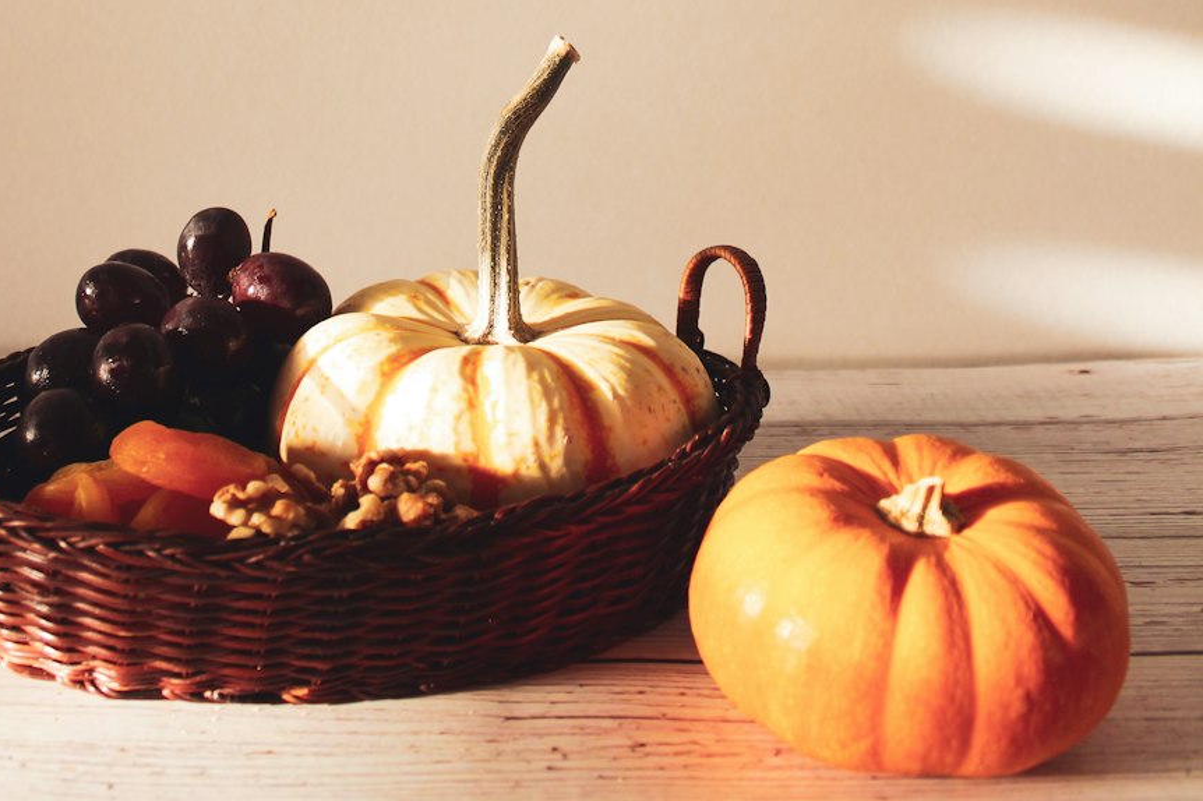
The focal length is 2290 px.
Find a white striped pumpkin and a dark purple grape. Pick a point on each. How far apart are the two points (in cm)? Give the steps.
White striped pumpkin: at (493, 366), depth ≈ 51.0 cm
Dark purple grape: at (279, 295), depth ≈ 55.7 cm
Gap across the image ≈ 5.4 cm
Depth gap = 55.7 - 51.0 = 4.7 cm
Straight-line distance = √(gap across the image² + depth gap²) = √(5.4² + 4.7²) = 7.2 cm
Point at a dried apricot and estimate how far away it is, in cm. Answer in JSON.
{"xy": [186, 458], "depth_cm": 49.8}
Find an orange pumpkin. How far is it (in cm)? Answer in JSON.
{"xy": [910, 609], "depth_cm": 45.0}
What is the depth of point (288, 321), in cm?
55.8
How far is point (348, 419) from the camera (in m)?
0.516
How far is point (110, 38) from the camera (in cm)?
74.7
